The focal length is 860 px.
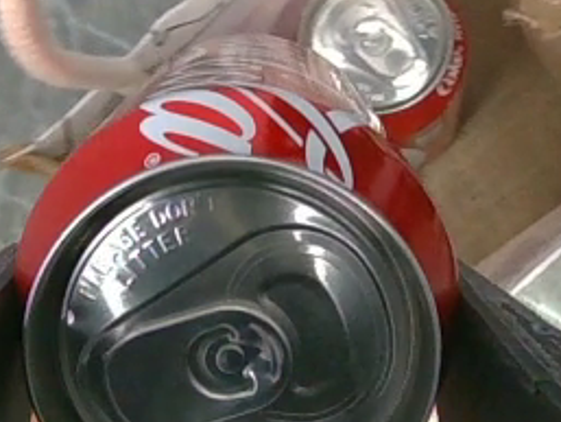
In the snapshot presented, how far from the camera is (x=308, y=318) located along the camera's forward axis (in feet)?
0.364

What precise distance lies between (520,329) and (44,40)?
14.4cm

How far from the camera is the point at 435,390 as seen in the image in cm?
11.5

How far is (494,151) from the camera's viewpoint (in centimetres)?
39.9

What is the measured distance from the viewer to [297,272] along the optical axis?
10.9cm

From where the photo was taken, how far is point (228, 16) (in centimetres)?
29.7

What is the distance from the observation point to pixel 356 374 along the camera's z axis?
113 millimetres

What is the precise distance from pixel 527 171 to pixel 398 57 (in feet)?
0.414

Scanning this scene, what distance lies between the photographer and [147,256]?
0.357ft

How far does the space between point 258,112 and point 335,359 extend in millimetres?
34

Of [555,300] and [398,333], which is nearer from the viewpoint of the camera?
[398,333]

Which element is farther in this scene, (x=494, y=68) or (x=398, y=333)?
(x=494, y=68)

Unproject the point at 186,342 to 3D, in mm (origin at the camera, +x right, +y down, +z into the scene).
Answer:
(-12, 16, 109)

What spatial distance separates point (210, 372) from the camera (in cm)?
11.1

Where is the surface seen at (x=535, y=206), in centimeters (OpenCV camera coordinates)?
(11.6, -0.2, 39.3)

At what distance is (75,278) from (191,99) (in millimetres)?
29

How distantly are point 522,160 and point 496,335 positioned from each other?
300mm

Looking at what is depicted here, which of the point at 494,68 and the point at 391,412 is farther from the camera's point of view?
the point at 494,68

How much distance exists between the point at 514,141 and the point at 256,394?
31.2cm

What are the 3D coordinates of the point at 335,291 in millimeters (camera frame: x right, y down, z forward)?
(7, 10, 110)

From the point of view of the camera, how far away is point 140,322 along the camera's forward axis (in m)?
0.110
